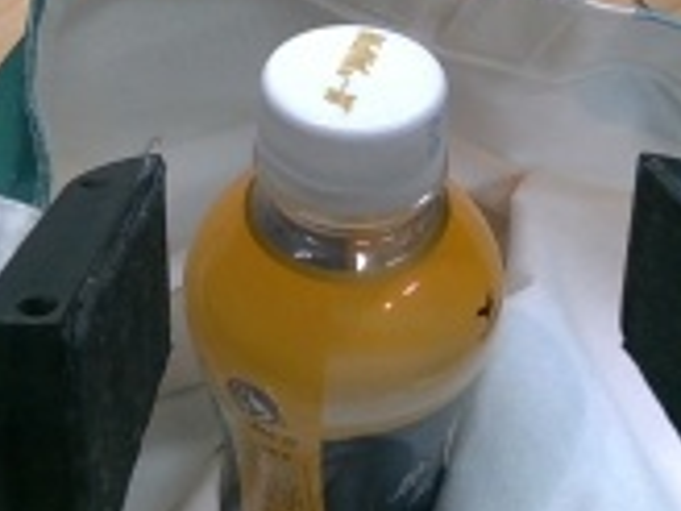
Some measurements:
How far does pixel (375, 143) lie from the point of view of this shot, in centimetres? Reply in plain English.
Pixel (375, 143) has a depth from the camera of 13.2 cm.
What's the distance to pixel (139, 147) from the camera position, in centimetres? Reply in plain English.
From the lens, pixel (139, 147) is about 25.9 cm away.
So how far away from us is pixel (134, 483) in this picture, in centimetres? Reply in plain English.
The camera depth at pixel (134, 483) is 25.9 cm.
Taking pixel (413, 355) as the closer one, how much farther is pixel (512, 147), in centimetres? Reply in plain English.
In this image, pixel (512, 147) is behind pixel (413, 355) by roughly 11.2 cm.
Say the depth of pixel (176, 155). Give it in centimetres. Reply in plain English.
In this image, the depth of pixel (176, 155) is roughly 26.6 cm.
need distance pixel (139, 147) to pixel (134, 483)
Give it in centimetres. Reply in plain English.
The direct distance between pixel (139, 147) and pixel (134, 483) works out to 9.6 cm.
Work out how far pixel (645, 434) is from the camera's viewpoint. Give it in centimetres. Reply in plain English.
The estimated depth of pixel (645, 434) from the camera is 23.9 cm.
